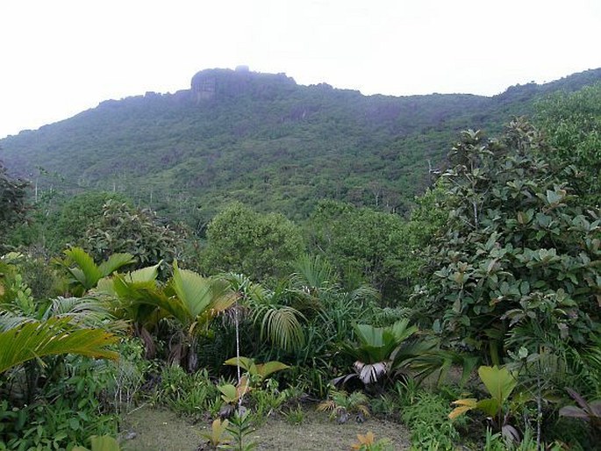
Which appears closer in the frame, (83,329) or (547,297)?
(83,329)

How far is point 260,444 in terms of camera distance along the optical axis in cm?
365

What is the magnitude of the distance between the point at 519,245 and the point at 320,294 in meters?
2.14

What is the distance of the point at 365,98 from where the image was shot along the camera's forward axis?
258ft

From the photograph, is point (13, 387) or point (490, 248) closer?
point (13, 387)

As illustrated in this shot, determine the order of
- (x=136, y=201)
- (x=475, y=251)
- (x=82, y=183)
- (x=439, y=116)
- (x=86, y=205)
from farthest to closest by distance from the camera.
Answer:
(x=439, y=116) → (x=82, y=183) → (x=136, y=201) → (x=86, y=205) → (x=475, y=251)

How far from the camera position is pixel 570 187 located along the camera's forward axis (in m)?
5.50

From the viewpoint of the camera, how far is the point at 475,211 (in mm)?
5207

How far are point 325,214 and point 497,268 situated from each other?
15.2m

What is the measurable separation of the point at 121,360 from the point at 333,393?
1834 mm

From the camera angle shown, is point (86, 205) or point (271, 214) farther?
point (86, 205)

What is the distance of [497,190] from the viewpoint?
5078 mm

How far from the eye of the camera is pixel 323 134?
225ft

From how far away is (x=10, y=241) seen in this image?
16.0 metres

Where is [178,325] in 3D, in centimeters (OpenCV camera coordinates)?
(-128, 105, 538)

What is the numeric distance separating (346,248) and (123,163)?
50572 millimetres

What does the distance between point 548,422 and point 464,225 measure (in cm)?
201

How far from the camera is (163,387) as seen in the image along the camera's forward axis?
4461mm

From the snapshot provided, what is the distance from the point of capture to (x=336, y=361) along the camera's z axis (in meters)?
5.20

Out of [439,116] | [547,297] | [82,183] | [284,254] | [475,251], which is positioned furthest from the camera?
[439,116]

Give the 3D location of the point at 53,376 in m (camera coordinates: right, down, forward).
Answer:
(-1.65, 1.01, 3.44)

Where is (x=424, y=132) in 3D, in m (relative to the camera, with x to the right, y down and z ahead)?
(12.64, -9.55, 52.56)

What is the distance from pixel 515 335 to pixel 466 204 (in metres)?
1.56
